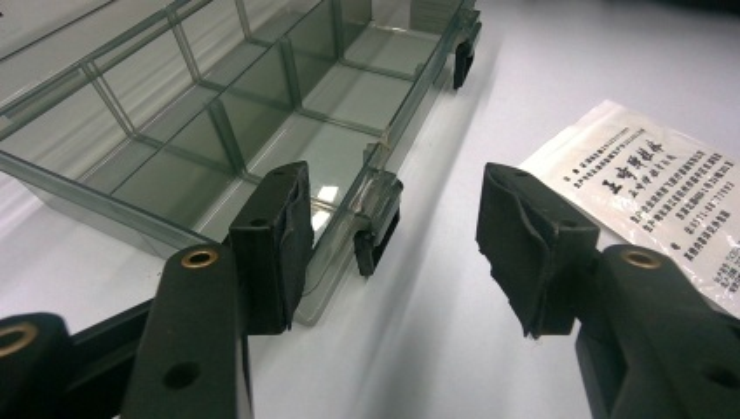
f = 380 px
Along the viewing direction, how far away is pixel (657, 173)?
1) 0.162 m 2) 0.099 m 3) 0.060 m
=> 1) 0.162 m
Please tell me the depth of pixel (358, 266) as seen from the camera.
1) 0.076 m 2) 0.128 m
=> 2) 0.128 m
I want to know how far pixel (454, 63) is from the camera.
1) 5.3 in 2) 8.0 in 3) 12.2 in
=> 2) 8.0 in
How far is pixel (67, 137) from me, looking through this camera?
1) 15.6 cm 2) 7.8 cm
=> 1) 15.6 cm
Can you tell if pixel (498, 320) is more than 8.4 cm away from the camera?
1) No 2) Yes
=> 2) Yes
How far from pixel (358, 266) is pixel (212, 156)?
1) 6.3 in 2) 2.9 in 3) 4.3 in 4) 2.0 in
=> 2) 2.9 in
